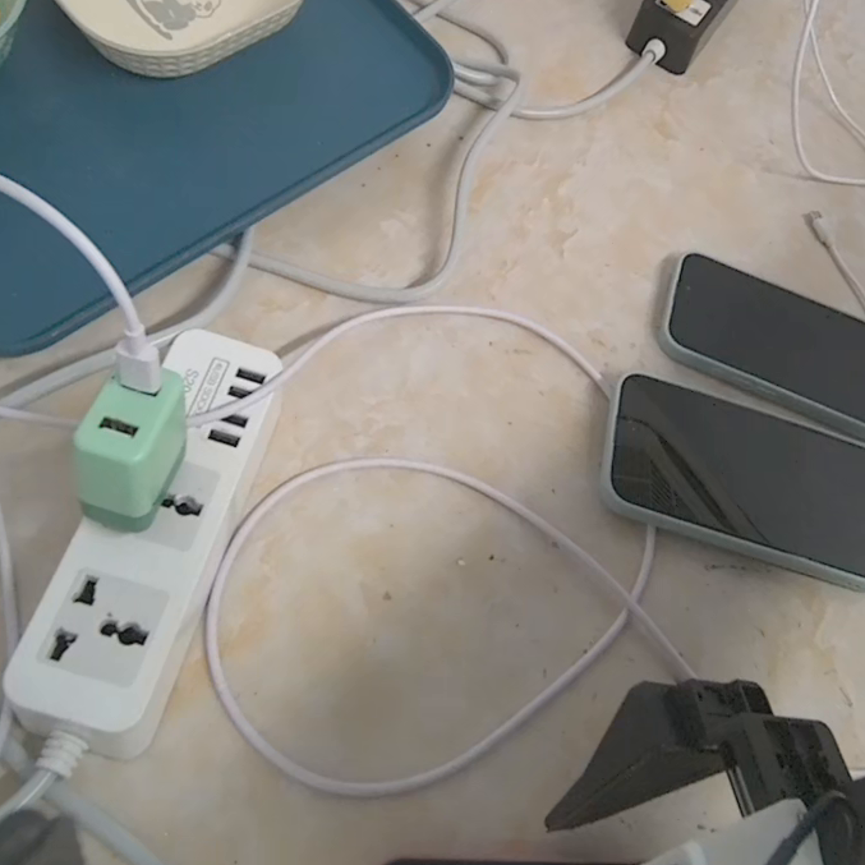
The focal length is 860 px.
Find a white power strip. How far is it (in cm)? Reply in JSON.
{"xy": [109, 631], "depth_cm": 29.7}
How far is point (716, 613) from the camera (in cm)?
38.3
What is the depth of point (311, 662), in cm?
33.3
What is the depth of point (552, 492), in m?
0.397
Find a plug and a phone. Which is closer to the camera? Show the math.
Plug: at (127, 445), depth ≈ 28.7 cm
Phone: at (722, 472), depth ≈ 41.2 cm
Compare the depths: 28.7 < 41.2
Closer: plug
